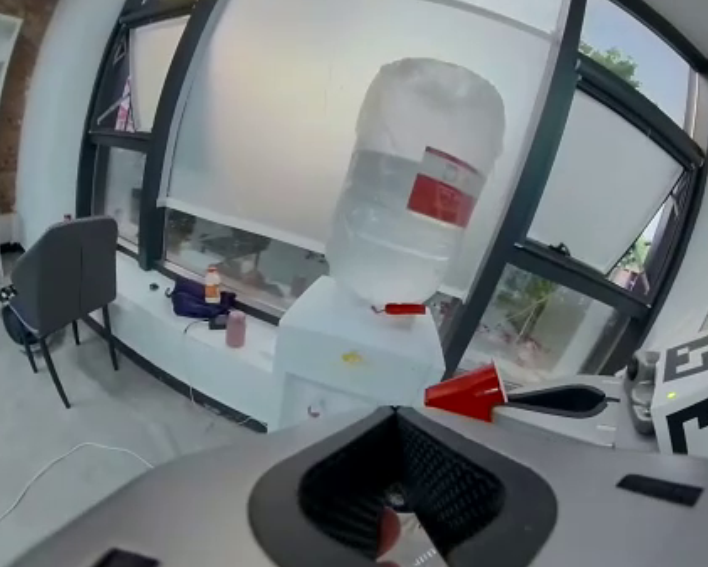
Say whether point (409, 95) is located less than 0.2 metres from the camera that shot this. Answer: No
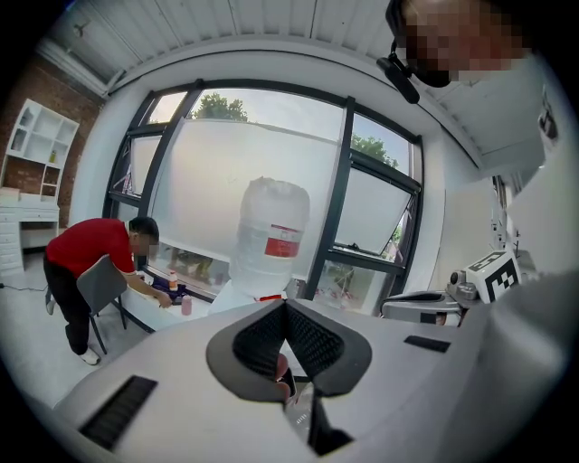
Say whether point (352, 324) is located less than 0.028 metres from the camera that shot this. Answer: No
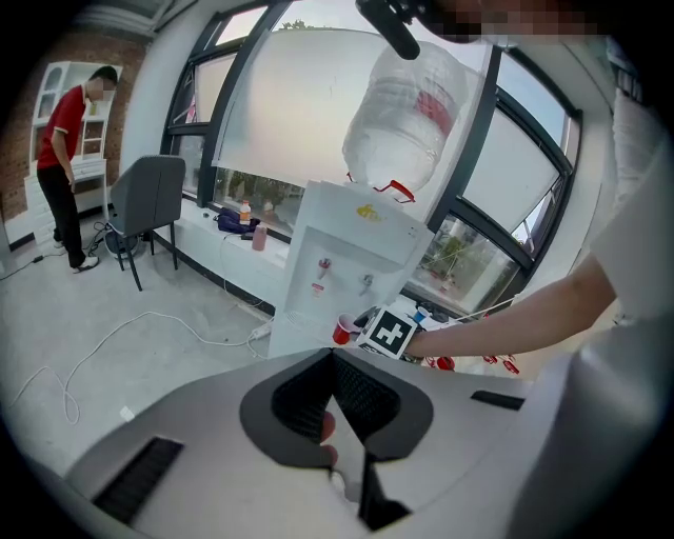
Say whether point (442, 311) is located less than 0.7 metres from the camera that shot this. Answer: No
